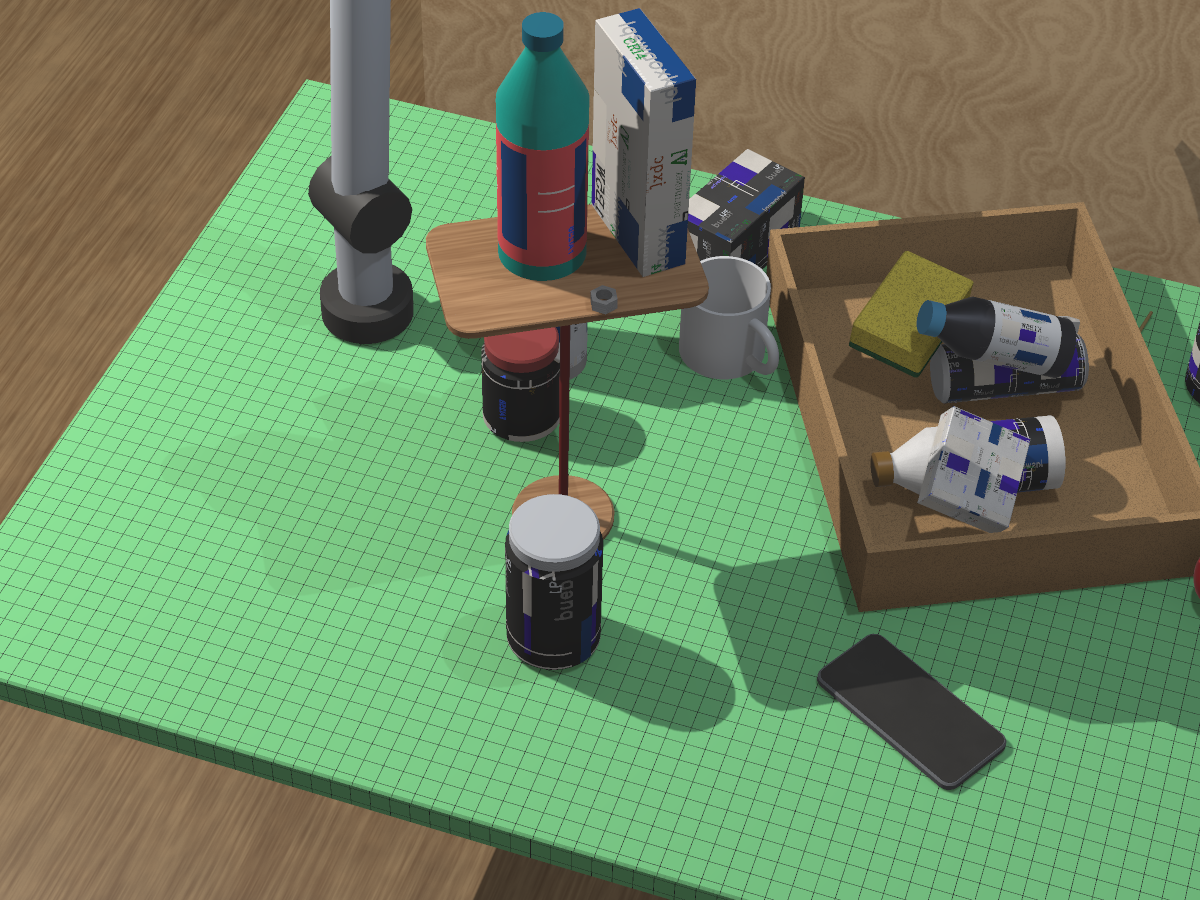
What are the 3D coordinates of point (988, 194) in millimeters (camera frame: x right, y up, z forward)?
(438, 288, 2784)

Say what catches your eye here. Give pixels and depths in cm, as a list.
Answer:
- box (642,140): 181.7 cm
- jar (521,384): 213.1 cm

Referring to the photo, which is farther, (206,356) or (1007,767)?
(206,356)

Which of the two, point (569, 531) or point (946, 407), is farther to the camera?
point (946, 407)

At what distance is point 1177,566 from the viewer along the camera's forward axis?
2.084 metres

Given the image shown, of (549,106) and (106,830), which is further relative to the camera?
(106,830)

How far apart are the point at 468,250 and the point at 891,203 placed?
40.33 inches

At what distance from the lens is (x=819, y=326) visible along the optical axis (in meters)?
2.297

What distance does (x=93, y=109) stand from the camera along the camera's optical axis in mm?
3589

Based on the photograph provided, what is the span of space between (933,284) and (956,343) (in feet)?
0.322

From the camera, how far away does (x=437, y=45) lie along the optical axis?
9.511 feet

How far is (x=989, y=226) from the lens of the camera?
7.576 ft

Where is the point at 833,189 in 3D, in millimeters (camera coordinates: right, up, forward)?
(270, 301, 2853)

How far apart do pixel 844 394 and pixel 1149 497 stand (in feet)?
0.938

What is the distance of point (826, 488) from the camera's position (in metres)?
2.144

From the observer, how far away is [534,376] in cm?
213.0

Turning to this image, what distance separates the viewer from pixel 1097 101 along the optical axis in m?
2.648

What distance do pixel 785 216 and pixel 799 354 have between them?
0.630 feet
